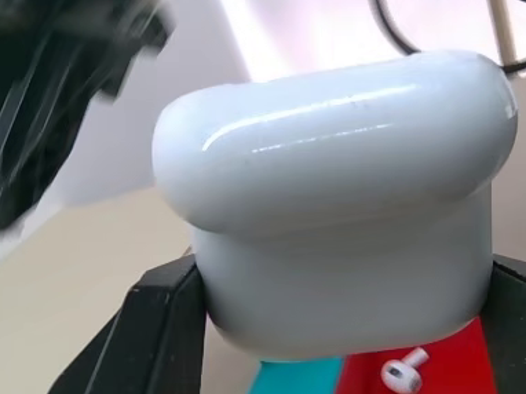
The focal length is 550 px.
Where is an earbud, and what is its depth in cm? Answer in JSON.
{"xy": [401, 376], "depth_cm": 26.0}
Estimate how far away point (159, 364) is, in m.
0.07
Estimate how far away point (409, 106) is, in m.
0.07
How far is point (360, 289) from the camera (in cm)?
8.8
